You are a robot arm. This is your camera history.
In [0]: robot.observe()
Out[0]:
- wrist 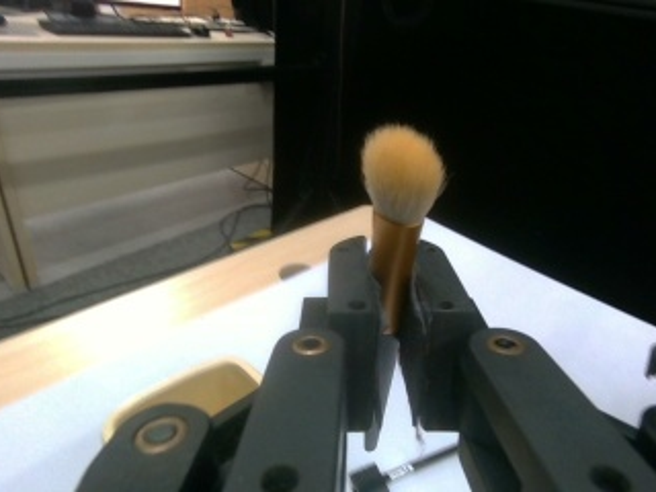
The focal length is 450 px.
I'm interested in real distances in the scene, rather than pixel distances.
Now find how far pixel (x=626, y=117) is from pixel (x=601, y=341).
About 28in, straight-line.
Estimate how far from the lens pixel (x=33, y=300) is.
It's about 55in away.
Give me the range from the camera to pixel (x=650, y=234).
39in or so.
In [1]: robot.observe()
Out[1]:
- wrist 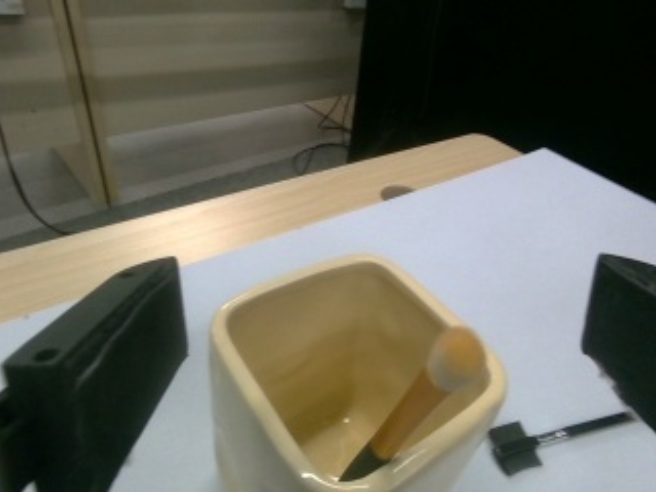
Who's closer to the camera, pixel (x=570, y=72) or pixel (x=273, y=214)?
Pixel (x=273, y=214) is closer to the camera.
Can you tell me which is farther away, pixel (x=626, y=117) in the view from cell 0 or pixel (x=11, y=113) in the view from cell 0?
Pixel (x=11, y=113) in the view from cell 0 is farther.
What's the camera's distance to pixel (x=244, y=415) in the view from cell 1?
It's 5in away.
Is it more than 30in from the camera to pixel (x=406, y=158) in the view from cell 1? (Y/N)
N
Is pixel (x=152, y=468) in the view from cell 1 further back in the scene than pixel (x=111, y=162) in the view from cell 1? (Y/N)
N
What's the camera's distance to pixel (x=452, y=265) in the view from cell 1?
About 14in.
